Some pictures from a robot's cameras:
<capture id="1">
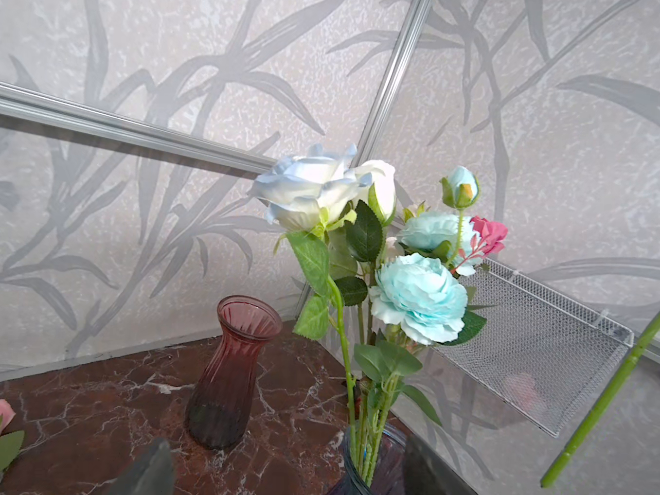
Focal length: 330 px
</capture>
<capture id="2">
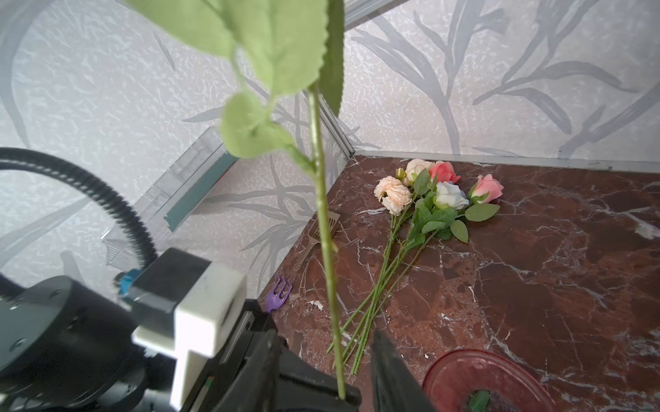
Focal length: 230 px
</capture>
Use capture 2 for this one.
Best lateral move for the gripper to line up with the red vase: right.
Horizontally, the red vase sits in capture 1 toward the left.
